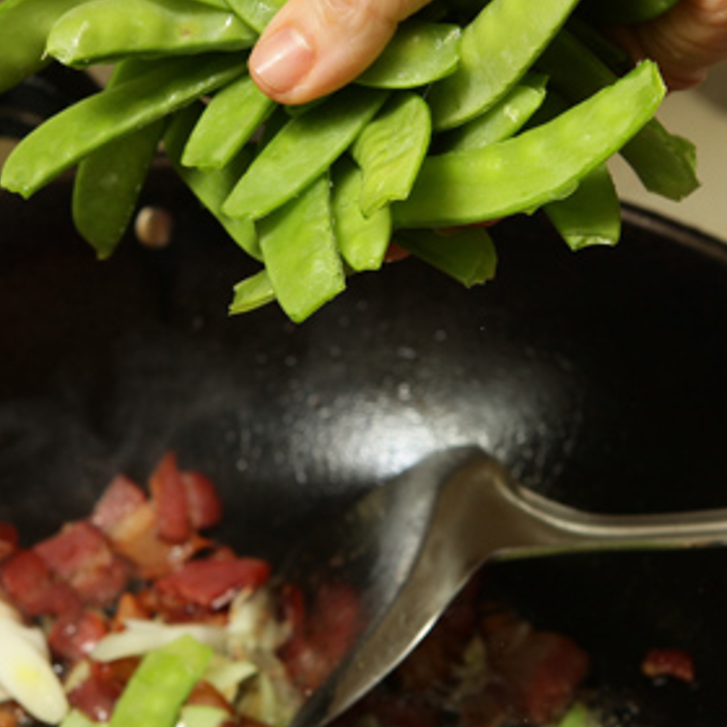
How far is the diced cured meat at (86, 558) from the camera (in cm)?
101.4
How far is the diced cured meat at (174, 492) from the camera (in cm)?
101.7
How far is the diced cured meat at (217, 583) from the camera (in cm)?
100.7
